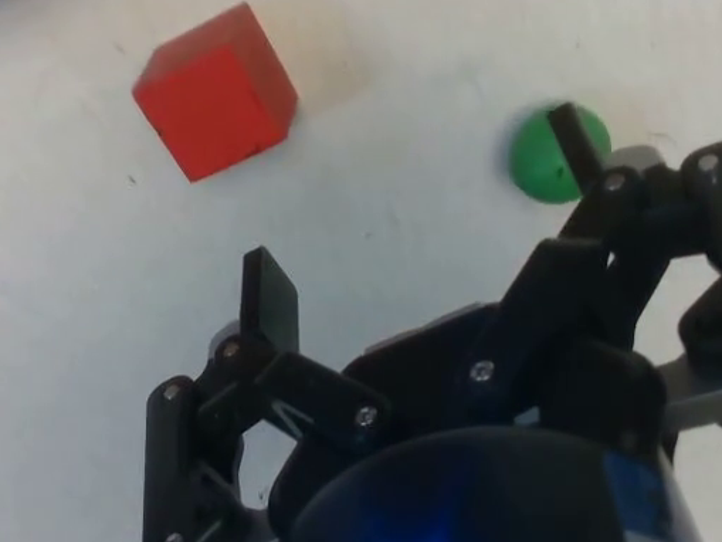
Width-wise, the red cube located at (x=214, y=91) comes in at 0.066 m.
